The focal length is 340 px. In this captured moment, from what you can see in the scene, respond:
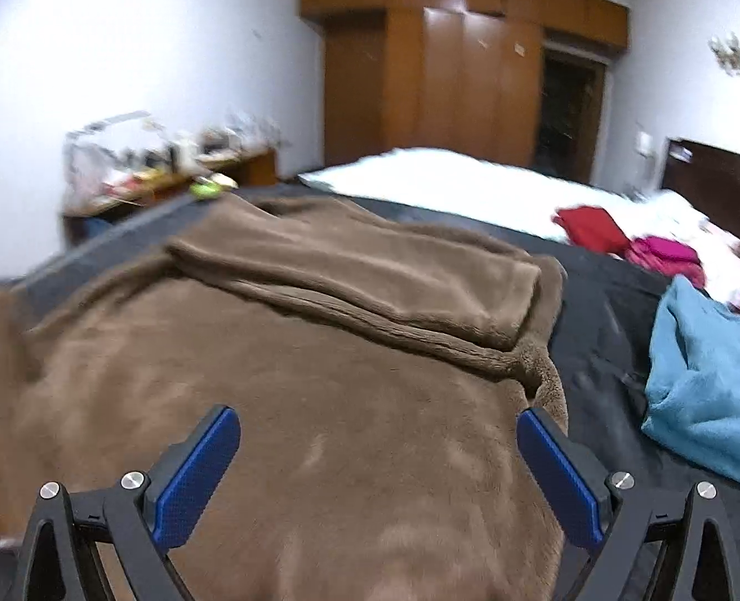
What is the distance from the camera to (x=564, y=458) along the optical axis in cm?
7.5

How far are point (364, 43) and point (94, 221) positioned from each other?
3.54 metres

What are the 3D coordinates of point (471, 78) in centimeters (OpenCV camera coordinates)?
(96.8, -217.0, 271.0)

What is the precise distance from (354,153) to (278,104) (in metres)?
1.23

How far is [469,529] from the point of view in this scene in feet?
0.49

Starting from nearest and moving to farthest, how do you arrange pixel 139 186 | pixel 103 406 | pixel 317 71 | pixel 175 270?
pixel 103 406 < pixel 175 270 < pixel 139 186 < pixel 317 71

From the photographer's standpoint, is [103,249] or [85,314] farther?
[103,249]

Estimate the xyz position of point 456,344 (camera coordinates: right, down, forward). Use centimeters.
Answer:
(6.8, 3.5, 26.2)

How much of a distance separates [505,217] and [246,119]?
253.3 cm

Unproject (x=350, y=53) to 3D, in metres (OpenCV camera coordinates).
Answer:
(-0.257, -3.025, 3.379)

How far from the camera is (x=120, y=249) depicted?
490 mm

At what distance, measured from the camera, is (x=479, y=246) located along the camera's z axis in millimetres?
438

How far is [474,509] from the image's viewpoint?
15.9cm

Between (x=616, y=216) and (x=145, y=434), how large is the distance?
160.1 cm

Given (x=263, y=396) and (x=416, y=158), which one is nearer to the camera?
(x=263, y=396)

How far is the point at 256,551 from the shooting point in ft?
0.44

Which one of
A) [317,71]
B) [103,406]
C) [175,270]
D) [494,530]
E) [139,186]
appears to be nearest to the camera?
[494,530]

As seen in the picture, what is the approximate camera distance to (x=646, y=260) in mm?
779

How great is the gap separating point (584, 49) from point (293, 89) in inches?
130.56

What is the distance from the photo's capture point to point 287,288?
32.4 centimetres

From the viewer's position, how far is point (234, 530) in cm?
14.3

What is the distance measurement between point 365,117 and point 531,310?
412.2cm

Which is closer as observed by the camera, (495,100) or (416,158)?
(416,158)
